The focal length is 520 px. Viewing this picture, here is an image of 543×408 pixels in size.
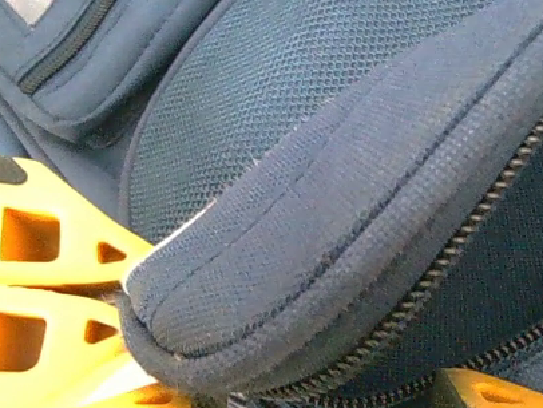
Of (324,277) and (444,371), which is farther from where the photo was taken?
(444,371)

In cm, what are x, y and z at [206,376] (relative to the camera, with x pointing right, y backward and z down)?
(-0.8, -7.0, 2.3)

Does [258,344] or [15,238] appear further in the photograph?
[15,238]

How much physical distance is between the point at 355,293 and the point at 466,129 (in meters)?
0.024

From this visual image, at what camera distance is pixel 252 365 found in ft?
0.222

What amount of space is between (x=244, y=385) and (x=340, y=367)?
0.044ft

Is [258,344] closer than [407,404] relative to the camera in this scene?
Yes

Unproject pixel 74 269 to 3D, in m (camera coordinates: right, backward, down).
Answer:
(-0.034, -0.093, 0.011)

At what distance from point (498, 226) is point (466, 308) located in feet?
0.051

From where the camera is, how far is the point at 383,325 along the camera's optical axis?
0.070 m

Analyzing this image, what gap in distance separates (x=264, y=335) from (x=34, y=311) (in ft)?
0.145

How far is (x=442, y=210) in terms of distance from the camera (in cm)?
6.2

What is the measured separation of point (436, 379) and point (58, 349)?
0.210 ft

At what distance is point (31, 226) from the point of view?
0.097 metres

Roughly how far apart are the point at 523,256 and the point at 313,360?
0.046 m

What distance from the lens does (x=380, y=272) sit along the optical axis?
6.3cm

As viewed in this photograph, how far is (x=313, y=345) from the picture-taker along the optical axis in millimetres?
67

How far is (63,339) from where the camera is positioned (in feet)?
0.295

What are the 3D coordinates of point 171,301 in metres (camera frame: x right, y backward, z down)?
(-0.014, -0.078, 0.014)

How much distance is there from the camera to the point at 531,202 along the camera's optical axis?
8.8 cm

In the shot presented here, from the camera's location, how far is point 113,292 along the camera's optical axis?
0.099 meters
